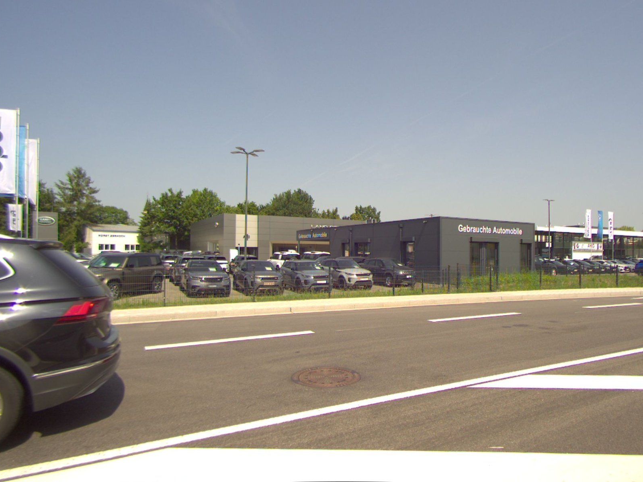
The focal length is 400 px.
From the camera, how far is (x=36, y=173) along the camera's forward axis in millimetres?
23943

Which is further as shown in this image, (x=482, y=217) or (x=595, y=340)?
(x=482, y=217)

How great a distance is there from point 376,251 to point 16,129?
22.0m

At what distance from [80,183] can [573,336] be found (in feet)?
300

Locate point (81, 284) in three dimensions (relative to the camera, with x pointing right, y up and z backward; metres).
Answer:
(-1.95, -0.34, -3.36)

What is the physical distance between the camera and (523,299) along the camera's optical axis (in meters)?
13.1

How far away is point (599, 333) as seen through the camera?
22.9 feet

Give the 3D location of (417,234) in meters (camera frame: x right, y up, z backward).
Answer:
(6.46, 0.44, -26.22)

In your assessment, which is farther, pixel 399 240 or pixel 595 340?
pixel 399 240

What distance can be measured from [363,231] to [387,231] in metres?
3.08

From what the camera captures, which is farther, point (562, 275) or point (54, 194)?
point (54, 194)

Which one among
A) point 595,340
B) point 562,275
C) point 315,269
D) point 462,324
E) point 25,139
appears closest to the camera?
point 595,340

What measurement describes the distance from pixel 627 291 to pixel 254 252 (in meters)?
42.5

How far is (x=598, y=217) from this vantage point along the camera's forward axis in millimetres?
52168

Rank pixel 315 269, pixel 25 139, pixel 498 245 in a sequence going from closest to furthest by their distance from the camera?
pixel 315 269 < pixel 25 139 < pixel 498 245

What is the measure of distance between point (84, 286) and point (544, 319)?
29.0ft

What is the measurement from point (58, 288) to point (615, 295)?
1788cm

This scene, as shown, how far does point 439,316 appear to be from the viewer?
9.24 meters

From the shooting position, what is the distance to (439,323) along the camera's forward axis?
322 inches

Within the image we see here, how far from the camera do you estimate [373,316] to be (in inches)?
364

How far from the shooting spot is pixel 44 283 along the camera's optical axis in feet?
10.9

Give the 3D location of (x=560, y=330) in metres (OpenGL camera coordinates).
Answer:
(4.62, -1.66, -7.37)

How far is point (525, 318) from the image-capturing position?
8786 millimetres
